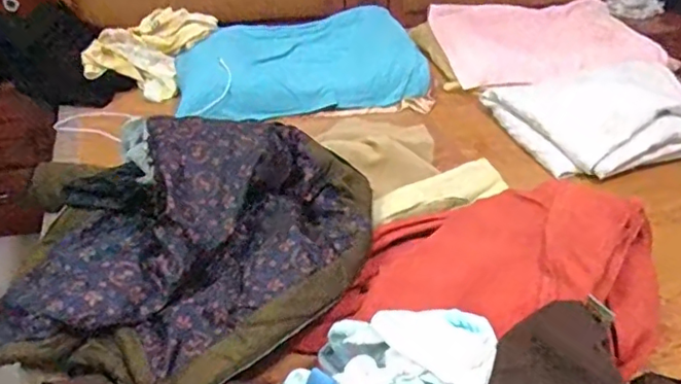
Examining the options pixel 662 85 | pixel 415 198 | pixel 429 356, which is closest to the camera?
pixel 429 356

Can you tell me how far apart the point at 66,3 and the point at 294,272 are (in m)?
1.16

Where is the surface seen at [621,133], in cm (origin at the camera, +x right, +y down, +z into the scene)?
(61.7, -12.8, 131.5)

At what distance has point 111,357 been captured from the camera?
0.79 m

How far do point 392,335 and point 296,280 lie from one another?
15.3cm

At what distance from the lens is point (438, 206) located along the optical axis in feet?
3.54

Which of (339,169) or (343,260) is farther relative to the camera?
(339,169)

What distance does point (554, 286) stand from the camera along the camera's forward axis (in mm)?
813

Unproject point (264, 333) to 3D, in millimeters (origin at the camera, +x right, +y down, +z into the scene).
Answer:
(-99, 185, 778)

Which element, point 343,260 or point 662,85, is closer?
point 343,260

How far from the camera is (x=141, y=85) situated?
151.8cm

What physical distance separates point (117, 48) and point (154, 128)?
60.8 centimetres

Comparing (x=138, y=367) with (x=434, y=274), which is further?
(x=434, y=274)

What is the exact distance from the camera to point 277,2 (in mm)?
1850

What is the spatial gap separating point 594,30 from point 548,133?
60.9 centimetres

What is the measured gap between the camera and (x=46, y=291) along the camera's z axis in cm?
85.2

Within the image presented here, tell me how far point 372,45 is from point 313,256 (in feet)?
3.03

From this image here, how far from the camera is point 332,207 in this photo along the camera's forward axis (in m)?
1.00

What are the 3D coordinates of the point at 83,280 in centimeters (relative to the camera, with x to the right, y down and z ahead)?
(-36.5, 12.6, 84.1)

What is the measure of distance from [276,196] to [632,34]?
1323 mm

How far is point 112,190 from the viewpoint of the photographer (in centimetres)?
101.3

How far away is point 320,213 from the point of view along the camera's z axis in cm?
100.9

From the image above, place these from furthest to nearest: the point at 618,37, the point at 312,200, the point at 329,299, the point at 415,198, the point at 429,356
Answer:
the point at 618,37
the point at 415,198
the point at 312,200
the point at 329,299
the point at 429,356
